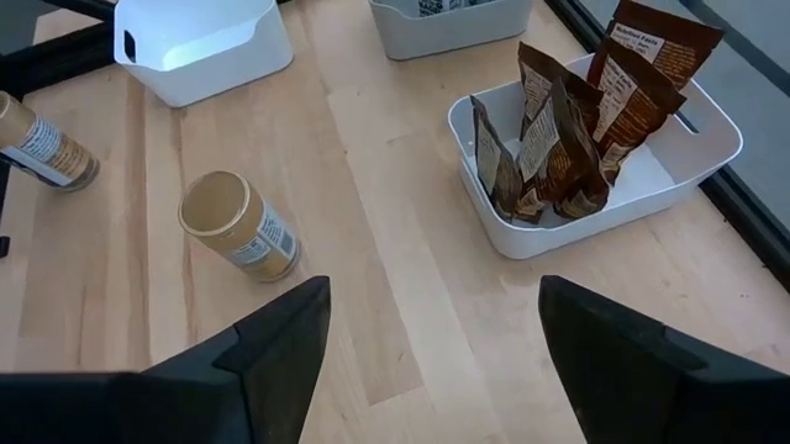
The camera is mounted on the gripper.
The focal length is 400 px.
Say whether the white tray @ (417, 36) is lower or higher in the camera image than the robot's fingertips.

In the camera image, the white tray @ (417, 36) appears higher than the robot's fingertips.

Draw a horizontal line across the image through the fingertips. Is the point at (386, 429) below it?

Yes.

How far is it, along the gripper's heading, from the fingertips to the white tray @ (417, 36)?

Projected onto the approach axis, the distance from the fingertips to the white tray @ (417, 36) comes to 401 millimeters.

